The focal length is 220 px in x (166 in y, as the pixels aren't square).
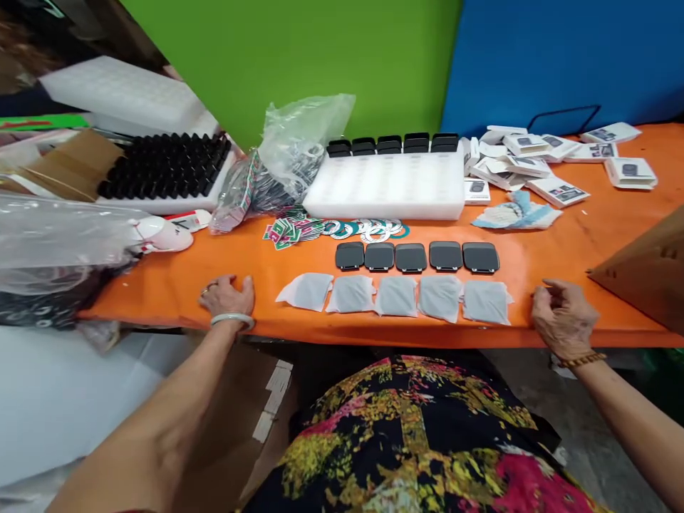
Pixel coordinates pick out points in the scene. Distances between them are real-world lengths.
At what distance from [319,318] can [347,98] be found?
1.898 ft

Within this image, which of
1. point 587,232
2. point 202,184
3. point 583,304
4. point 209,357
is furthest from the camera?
point 202,184

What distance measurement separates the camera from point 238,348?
2.314 ft

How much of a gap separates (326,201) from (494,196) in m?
0.379

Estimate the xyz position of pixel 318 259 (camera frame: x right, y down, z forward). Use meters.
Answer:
(-0.046, 0.007, 0.486)

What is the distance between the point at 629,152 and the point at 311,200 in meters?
0.789

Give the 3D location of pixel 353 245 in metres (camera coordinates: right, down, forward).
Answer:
(0.026, -0.031, 0.485)

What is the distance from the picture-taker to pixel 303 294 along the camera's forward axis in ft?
1.433

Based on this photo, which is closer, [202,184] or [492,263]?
[492,263]

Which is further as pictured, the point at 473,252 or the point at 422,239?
the point at 422,239

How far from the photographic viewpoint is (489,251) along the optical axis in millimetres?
401

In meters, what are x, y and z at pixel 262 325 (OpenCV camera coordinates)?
(-0.148, 0.174, 0.446)

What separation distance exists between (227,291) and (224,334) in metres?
0.112

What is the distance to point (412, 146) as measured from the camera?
522 millimetres

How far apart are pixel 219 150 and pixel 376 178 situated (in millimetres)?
512

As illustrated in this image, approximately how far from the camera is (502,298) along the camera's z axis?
0.338 meters

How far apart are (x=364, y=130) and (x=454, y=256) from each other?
513 mm

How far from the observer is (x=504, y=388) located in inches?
13.56

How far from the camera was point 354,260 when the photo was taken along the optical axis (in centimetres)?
45.9

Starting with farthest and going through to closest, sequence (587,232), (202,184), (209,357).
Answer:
(202,184), (587,232), (209,357)

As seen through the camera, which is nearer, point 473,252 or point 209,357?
point 209,357

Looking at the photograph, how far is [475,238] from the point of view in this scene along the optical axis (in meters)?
0.428

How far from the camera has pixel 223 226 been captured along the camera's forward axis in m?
0.587
